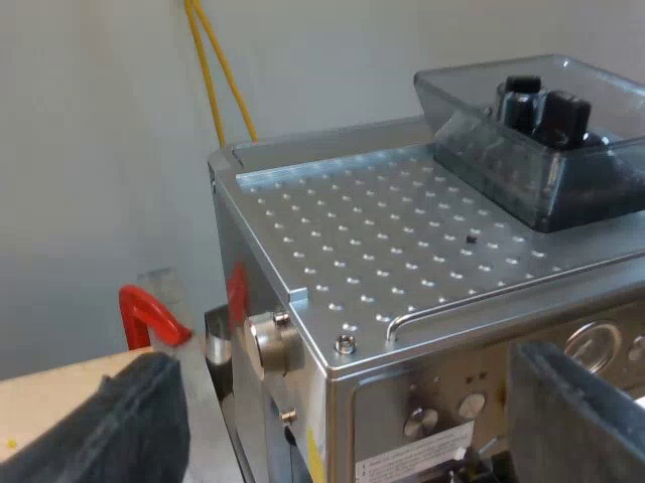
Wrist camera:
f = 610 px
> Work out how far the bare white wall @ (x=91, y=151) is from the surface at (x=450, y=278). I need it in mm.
around 570 mm
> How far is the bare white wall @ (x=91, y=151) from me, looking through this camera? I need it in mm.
around 749 mm
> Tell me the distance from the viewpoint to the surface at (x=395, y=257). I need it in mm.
around 345 mm
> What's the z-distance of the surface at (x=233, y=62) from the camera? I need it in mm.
around 772 mm
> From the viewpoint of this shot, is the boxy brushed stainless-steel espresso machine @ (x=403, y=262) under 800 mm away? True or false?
true
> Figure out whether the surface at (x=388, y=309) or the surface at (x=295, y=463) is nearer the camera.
the surface at (x=388, y=309)
